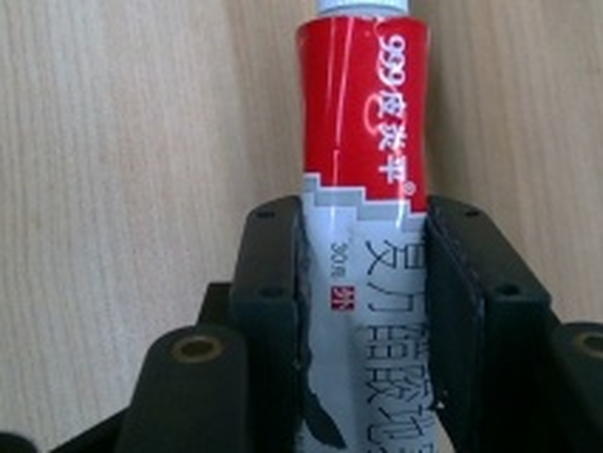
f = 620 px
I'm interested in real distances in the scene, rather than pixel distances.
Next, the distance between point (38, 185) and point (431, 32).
Approximately 91 mm.

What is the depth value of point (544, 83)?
Approximately 130 mm.

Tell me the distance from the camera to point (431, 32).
Approximately 131 mm.

